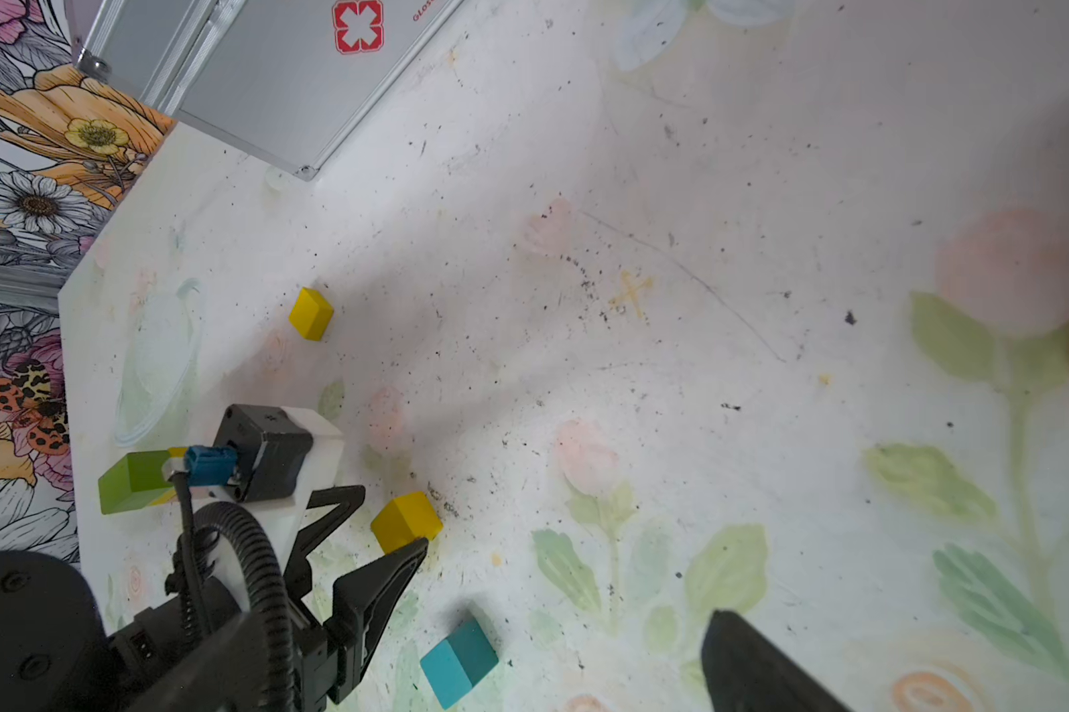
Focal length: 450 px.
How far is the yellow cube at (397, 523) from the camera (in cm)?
29.1
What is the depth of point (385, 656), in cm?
33.8
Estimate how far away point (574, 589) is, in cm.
26.0
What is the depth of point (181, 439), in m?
0.512
